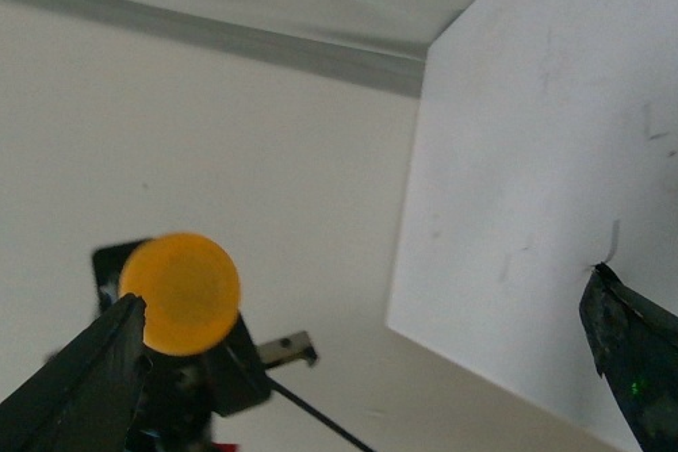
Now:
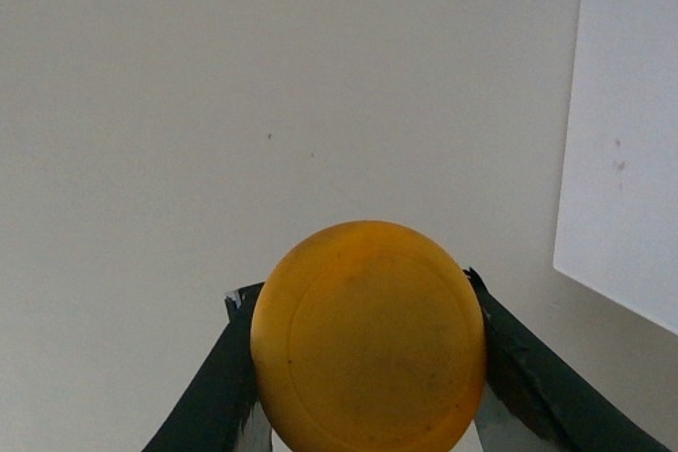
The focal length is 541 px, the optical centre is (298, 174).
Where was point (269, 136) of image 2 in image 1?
[146, 185]
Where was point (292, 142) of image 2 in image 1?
[167, 193]
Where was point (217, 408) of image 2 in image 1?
on the gripper
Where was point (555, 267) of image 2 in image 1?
[387, 324]
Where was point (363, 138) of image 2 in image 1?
[232, 196]
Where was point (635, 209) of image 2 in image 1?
[443, 268]
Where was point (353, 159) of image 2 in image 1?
[222, 214]
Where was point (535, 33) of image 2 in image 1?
[383, 124]
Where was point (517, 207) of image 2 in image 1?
[360, 270]
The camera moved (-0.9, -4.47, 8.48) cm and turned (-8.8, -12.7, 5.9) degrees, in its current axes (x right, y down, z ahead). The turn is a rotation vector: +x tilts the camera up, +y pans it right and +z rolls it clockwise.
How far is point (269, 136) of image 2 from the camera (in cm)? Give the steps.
Match in image 1: (146, 185)
Lens distortion: small
With the camera's turn undone = (146, 185) rotated by (8.8, 12.7, -5.9) degrees = (267, 112)
Shift in y = 112 - 136 = -24 px
Pixels from centre = 112 - 174 = -62 px
Depth = (focal length * move down - pixels from centre * move ahead) / shift = (541 * (-4.47) - (-62) * 8.48) / (-24) = (-2418.27 - (-525.76)) / (-24) = -1892.51 / (-24) = 78.9 cm
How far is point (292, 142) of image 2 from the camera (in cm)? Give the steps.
Match in image 1: (167, 193)
Lens distortion: small
With the camera's turn undone = (167, 193) rotated by (8.8, 12.7, -5.9) degrees = (287, 117)
Shift in y = 117 - 142 = -25 px
Pixels from centre = 117 - 174 = -57 px
Depth = (focal length * move down - pixels from centre * move ahead) / shift = (541 * (-4.47) - (-57) * 8.48) / (-25) = (-2418.27 - (-483.36)) / (-25) = -1934.91 / (-25) = 77.4 cm
